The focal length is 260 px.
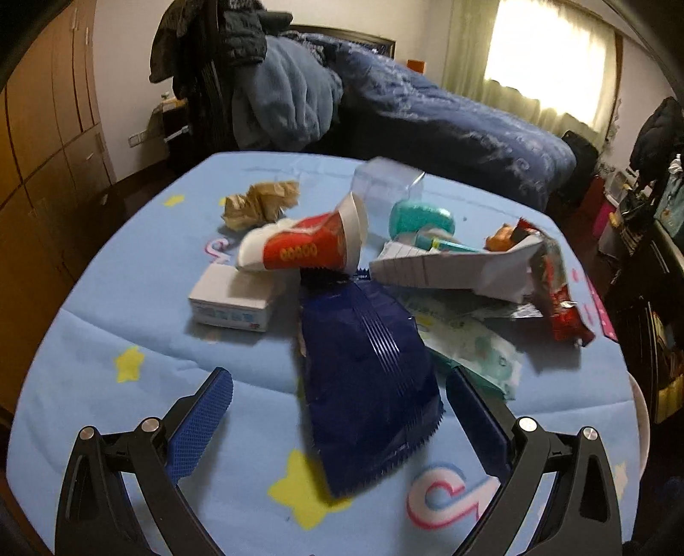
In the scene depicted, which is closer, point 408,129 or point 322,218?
point 322,218

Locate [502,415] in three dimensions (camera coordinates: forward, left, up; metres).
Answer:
(0.070, -0.057, -0.042)

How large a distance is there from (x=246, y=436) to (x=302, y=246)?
0.341 feet

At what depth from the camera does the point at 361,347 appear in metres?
0.120

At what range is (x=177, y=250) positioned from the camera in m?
0.199

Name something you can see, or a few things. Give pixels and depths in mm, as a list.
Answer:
- dark blue snack bag (363, 381): 113 mm
- crumpled brown paper (260, 202): 202 mm
- small white box (233, 301): 140 mm
- red-and-white paper cup (307, 246): 138 mm

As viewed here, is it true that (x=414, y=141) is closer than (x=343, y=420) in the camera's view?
No

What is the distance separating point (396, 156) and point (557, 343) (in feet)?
2.119

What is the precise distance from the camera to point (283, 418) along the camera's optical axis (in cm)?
12.2

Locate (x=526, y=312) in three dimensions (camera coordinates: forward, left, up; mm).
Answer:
(149, -132, -13)

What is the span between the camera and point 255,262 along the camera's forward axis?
0.137 metres

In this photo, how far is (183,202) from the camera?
25.3 cm

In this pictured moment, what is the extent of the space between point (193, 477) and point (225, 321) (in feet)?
0.309

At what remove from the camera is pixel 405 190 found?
19.7 cm

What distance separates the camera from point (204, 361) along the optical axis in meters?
0.138

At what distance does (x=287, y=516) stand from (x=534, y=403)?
163 mm

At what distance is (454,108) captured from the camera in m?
0.556

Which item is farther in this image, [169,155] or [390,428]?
[169,155]
